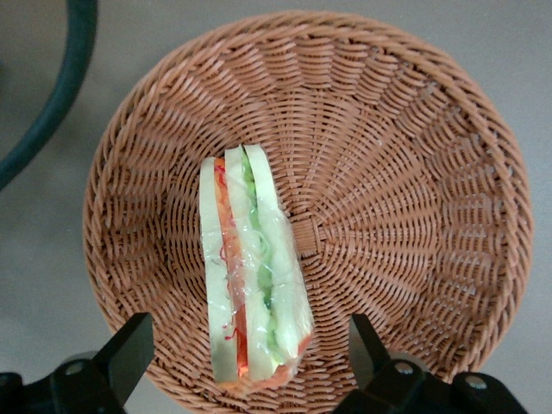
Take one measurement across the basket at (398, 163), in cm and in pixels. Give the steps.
True size ≈ 28.8 cm
Opposite edges: (88, 269), (519, 152)
Apparent size = sqrt((519 - 88)^2 + (269 - 152)^2) = 447 px
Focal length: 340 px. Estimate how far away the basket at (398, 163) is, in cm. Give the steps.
Depth = focal length * true size / apparent size = 340 * 28.8 / 447 = 21.9 cm
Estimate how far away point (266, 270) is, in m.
0.181
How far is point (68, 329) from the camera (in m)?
0.304
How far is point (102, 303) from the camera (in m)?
0.236
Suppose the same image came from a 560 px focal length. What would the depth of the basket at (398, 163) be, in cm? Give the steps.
Depth = focal length * true size / apparent size = 560 * 28.8 / 447 = 36.1 cm
